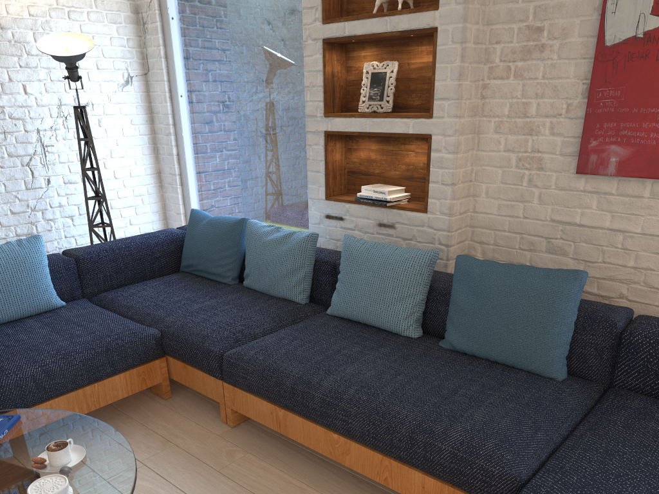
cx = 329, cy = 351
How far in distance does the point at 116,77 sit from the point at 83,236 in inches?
46.1

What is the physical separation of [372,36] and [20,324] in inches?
88.1

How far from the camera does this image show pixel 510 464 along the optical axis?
68.0 inches

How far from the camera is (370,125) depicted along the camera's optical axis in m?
2.86

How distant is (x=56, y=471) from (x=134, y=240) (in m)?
2.09

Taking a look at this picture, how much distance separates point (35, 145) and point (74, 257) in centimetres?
117

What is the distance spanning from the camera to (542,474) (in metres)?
1.70

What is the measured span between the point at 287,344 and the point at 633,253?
1546 millimetres

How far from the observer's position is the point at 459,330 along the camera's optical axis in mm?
2367

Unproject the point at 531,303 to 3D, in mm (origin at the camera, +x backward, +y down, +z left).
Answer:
(-2154, -185, -777)

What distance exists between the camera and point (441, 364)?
2287 mm

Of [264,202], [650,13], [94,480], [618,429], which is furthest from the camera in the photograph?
[264,202]

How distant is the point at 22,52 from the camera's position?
11.8 feet

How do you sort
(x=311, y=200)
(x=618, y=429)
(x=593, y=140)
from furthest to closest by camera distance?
1. (x=311, y=200)
2. (x=593, y=140)
3. (x=618, y=429)

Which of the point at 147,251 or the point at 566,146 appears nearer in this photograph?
the point at 566,146

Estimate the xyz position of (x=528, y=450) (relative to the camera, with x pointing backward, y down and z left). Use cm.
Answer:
(-179, 32, -63)

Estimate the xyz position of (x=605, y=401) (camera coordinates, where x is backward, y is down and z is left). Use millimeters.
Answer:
(-2084, 184, -1027)

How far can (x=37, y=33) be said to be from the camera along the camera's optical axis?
3.62m

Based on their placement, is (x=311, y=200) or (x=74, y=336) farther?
(x=311, y=200)

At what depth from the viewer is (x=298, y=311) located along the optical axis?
296cm

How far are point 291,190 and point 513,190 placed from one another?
1.60 m

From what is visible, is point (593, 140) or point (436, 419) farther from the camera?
point (593, 140)

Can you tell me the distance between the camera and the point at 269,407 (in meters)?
2.42
